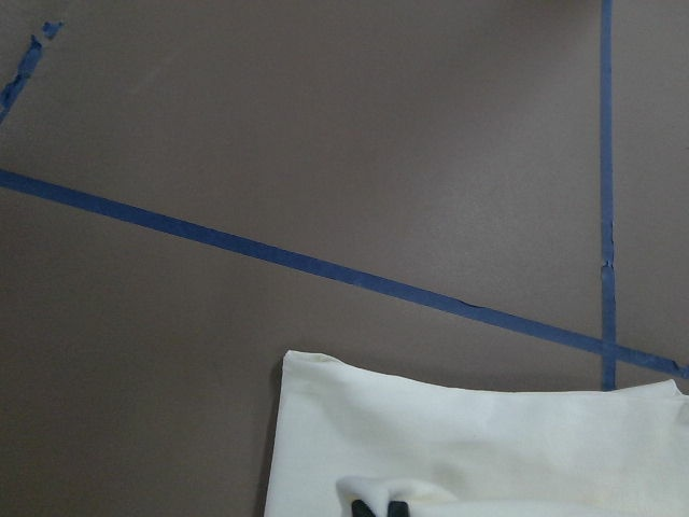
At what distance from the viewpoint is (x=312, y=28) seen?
1.203 ft

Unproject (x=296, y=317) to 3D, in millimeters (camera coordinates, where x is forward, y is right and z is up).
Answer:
(286, -28, -32)

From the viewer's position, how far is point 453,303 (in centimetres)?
30.9

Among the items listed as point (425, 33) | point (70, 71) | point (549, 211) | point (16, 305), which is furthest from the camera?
point (425, 33)

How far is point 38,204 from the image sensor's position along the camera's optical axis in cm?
28.0

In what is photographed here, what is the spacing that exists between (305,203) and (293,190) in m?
0.01

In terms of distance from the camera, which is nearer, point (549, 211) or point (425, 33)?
point (549, 211)

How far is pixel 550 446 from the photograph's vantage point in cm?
27.8

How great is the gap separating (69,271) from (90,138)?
0.281ft

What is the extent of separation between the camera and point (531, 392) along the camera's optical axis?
0.944 feet

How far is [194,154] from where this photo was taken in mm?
311

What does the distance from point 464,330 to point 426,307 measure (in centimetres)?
2.7

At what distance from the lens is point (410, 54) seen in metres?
0.38

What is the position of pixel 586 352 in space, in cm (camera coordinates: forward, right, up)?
(31.5, 15.2, -5.7)

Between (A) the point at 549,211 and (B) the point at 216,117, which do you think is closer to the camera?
(B) the point at 216,117

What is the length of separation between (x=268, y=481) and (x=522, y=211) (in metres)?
0.23

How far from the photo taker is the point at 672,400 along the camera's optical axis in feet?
0.99

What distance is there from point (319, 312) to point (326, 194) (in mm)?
78

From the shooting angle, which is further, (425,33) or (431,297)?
(425,33)

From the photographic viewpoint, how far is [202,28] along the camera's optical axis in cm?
34.7

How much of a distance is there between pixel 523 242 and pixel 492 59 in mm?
156

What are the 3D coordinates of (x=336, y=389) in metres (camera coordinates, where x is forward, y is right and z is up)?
(0.265, -0.005, -0.068)

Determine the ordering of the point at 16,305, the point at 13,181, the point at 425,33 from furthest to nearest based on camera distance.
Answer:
the point at 425,33
the point at 13,181
the point at 16,305
